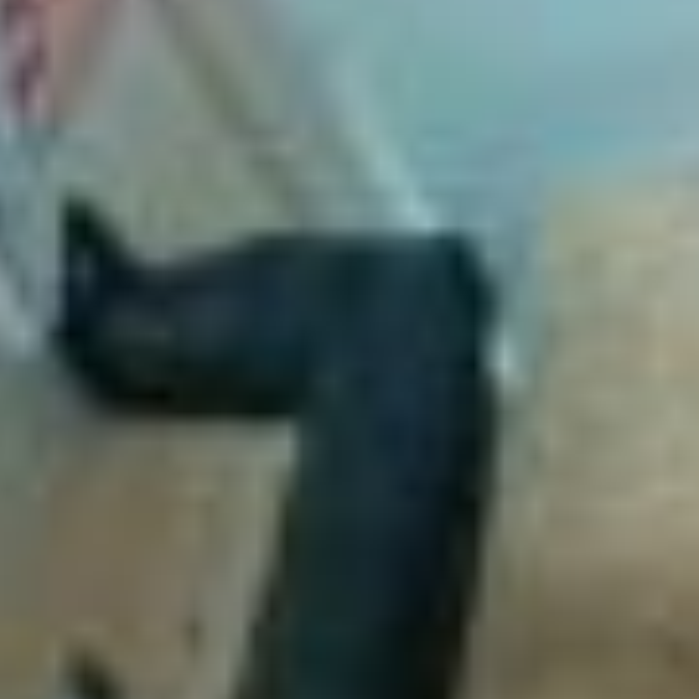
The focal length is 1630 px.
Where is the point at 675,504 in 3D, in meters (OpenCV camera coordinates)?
(0.081, 0.039, 0.405)

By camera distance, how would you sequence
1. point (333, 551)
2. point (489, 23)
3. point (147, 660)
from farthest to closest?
1. point (489, 23)
2. point (147, 660)
3. point (333, 551)

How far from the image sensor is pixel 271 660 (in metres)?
0.239

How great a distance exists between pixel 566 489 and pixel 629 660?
5.3cm

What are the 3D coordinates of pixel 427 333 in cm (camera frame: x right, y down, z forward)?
(1.2, -0.2, 26.1)

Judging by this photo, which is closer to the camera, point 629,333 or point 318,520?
point 318,520

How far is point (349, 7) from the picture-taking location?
17.52 inches

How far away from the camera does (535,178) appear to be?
0.486m

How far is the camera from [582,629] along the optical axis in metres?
0.396

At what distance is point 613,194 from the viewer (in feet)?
1.564

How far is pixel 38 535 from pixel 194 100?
3.87 inches

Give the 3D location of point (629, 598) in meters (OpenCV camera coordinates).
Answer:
(0.068, 0.060, 0.395)

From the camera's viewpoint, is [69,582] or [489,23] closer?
[69,582]

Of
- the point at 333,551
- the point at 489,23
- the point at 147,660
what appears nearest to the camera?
the point at 333,551

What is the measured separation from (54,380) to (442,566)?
0.293 feet

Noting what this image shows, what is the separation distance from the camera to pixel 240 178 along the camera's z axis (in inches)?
14.01

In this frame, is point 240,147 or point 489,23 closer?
point 240,147

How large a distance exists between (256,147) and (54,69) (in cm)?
7.2

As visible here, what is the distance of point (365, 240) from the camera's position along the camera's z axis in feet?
0.922

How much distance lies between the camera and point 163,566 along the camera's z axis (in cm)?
32.7

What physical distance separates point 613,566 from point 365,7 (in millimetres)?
165

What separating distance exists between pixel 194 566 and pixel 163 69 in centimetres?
10.1

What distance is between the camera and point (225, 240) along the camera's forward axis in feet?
1.141
